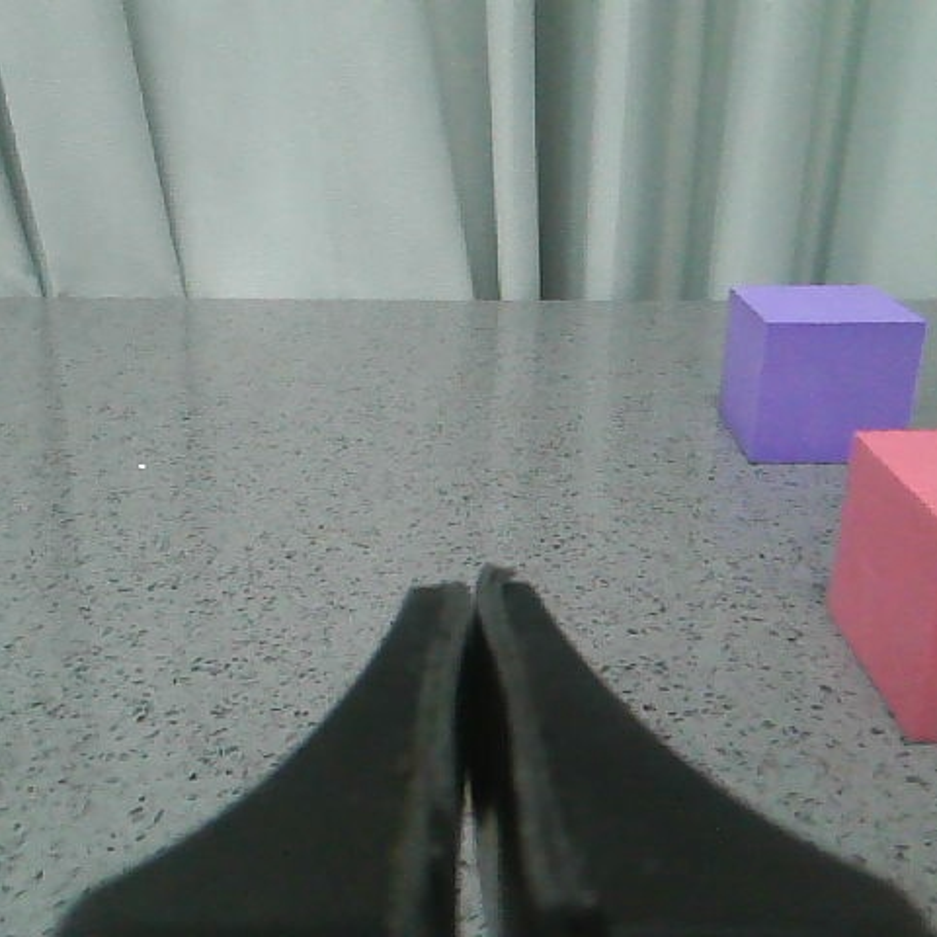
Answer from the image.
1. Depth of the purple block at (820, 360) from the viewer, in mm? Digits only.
375
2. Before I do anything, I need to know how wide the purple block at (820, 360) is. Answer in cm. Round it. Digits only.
8
